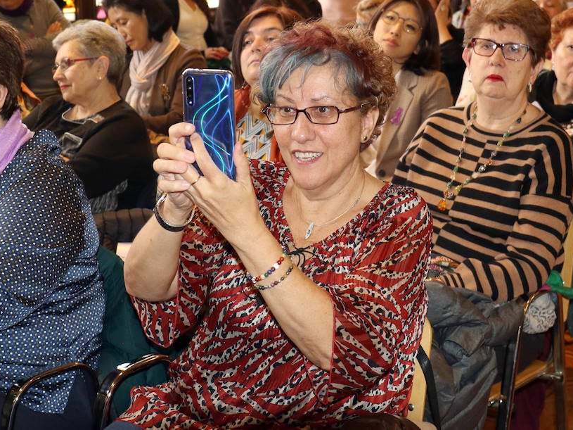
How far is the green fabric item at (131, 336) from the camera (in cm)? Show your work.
Edge pixels: (112, 251), (111, 419)
Real size ≈ 38.8 cm
Apparent size = √((112 - 111)² + (419 - 251)²) = 168 px
Focal length ≈ 990 px
Distance from the camera = focal length × real size / apparent size = 990 × 38.8 / 168 = 228.6 cm
